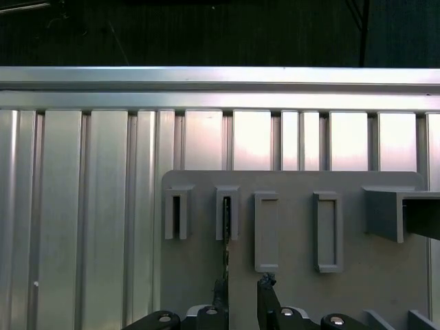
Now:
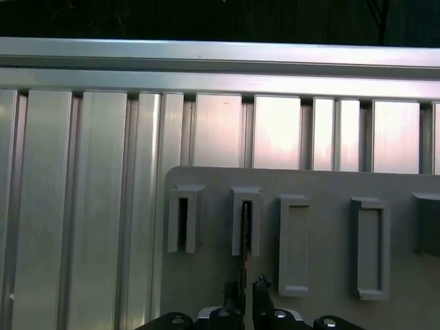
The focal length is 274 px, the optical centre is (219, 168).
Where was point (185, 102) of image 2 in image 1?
[176, 117]
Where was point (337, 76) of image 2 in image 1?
[300, 93]
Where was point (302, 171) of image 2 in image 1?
[273, 171]
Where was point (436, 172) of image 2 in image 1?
[382, 169]
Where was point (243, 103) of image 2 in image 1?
[224, 116]
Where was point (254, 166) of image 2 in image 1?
[234, 169]
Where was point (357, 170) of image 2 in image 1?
[318, 169]
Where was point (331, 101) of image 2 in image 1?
[296, 113]
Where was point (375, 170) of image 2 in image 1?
[333, 169]
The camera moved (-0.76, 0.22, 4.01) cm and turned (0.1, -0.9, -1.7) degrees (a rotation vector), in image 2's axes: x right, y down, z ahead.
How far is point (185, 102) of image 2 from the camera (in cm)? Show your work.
Match in image 1: (176, 117)
Lens distortion: small
Without the rotation = (176, 117) rotated by (-0.1, 0.9, 1.7) degrees = (182, 116)
Shift in y = 116 - 102 = 14 px
Pixels from centre = 116 - 168 = -52 px
Depth = (focal length * move down - pixels from centre * move ahead) / shift = (274 * 0.22 - (-52) * 4.01) / 14 = (60.28 - (-208.52)) / 14 = 268.8 / 14 = 19.2 cm
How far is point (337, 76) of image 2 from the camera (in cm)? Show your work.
Match in image 1: (300, 93)
Lens distortion: small
Without the rotation = (300, 93) rotated by (-0.1, 0.9, 1.7) degrees = (307, 96)
Shift in x = 307 - 337 = -30 px
Pixels from centre = 307 - 219 = 88 px
Depth = (focal length * move right - pixels from centre * move ahead) / shift = (274 * (-0.76) - 88 * 4.01) / (-30) = (-208.24 - 352.88) / (-30) = -561.12 / (-30) = 18.7 cm
